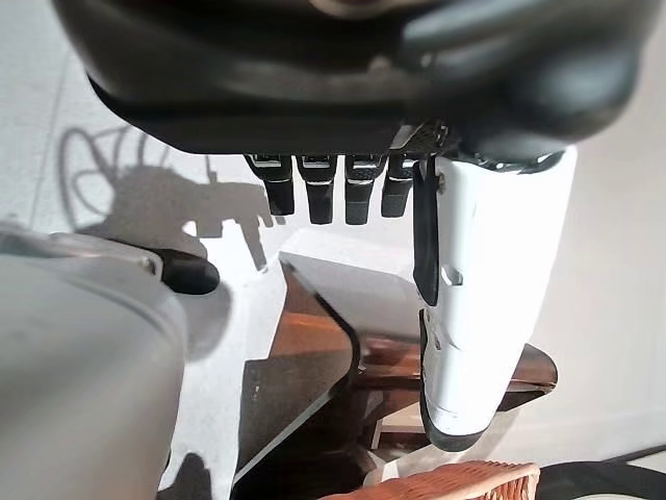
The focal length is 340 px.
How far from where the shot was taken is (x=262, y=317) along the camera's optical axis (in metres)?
0.643

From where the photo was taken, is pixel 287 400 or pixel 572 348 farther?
pixel 572 348

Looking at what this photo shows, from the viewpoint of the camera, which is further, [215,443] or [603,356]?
[603,356]

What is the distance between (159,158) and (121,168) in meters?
0.059

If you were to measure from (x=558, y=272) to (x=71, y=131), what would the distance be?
1145mm

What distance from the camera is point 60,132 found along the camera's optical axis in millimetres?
515

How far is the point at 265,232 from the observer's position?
63.6cm

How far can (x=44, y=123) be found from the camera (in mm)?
507

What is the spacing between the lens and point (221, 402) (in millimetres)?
623

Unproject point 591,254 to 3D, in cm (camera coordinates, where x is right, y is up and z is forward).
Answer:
(74.0, -3.1, 100.5)

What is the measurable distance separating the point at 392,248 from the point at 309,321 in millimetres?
235

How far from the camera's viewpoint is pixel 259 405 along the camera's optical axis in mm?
648

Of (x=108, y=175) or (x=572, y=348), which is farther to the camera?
(x=572, y=348)

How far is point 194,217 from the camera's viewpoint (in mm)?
589

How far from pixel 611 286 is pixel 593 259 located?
0.430 ft

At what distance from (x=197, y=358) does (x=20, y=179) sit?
0.385 metres

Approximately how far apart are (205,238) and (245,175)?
0.435 ft

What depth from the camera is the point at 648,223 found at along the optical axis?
3.607ft

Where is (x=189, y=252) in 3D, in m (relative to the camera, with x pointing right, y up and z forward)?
(-0.266, -0.014, 0.591)

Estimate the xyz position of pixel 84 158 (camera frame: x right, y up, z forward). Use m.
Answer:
(-0.401, 0.133, 0.526)

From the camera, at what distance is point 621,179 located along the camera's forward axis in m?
1.033
